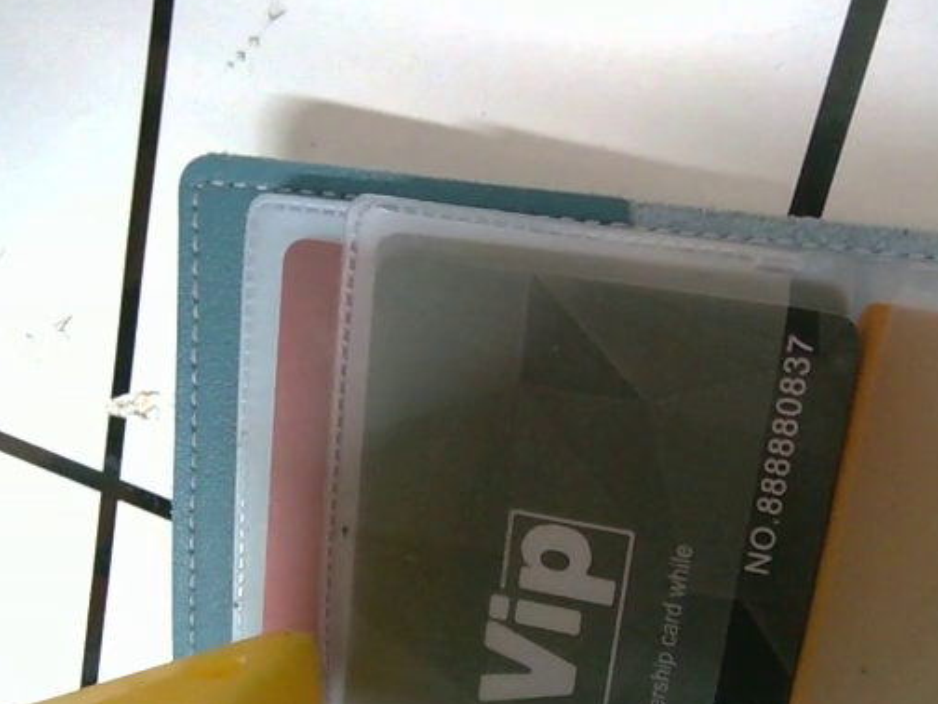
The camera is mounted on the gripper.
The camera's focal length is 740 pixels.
In this picture, the red card at 304,444 is left of the gripper or right? Left
How far is the red card at 304,444 beyond where the jaws currently end, along the gripper axis? (Unit: m) 0.014 m
Next target the grey VIP card at 583,555: what gripper-frame move gets the fingertips there? (Unit: m) 0.000 m right, then 0.016 m up, then 0.002 m forward
For the tool to point directly at the red card at 304,444, does it move up or down in the camera picture? Up
